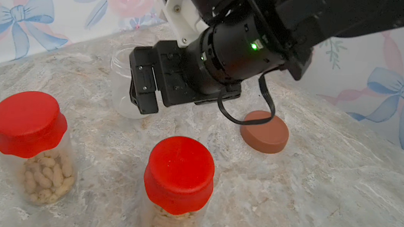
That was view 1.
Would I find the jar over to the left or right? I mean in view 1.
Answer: left
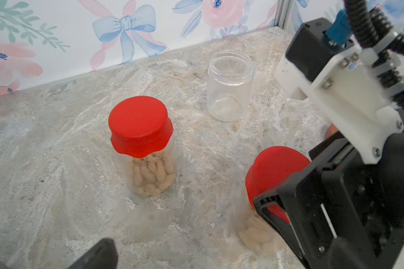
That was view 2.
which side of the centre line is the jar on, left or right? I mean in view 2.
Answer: left
